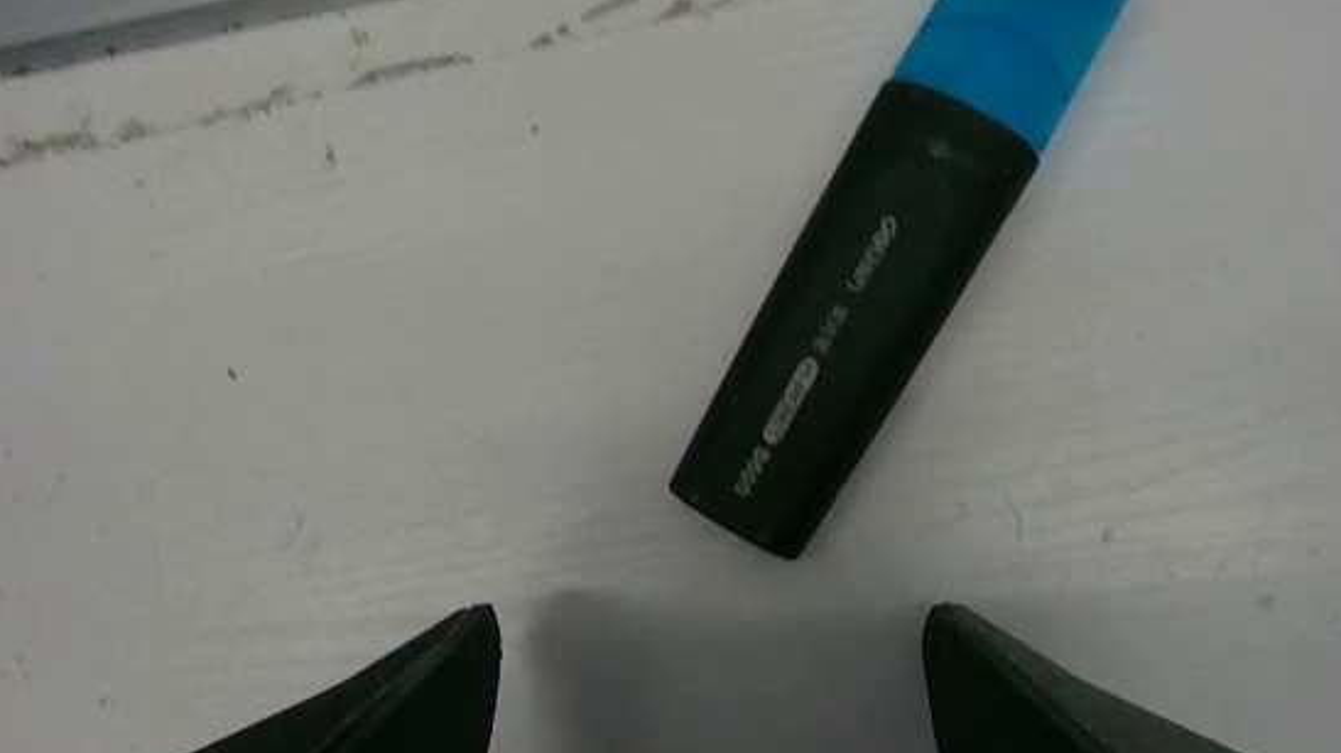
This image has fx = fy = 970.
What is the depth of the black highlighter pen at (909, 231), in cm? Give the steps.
Actual span ≈ 2.5 cm
Edges: (829, 185), (974, 268)
Apparent span = √((974 − 829)² + (268 − 185)²) = 167 px
Depth = focal length × actual span / apparent span = 970 × 2.5 / 167 = 14.5 cm
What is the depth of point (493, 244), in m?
0.169
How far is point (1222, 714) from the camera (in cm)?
14.7
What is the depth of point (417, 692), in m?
0.109
